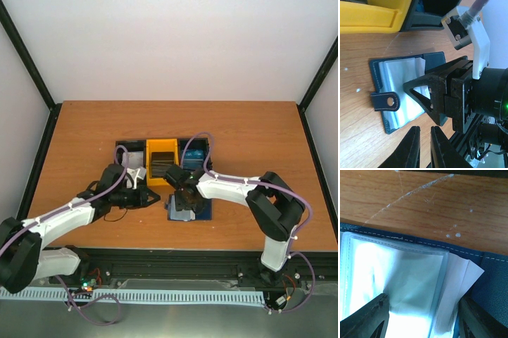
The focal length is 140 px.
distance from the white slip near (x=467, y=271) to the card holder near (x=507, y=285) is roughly three centimetres
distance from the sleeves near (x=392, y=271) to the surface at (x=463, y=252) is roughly five centimetres
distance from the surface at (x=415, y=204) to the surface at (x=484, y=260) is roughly six centimetres
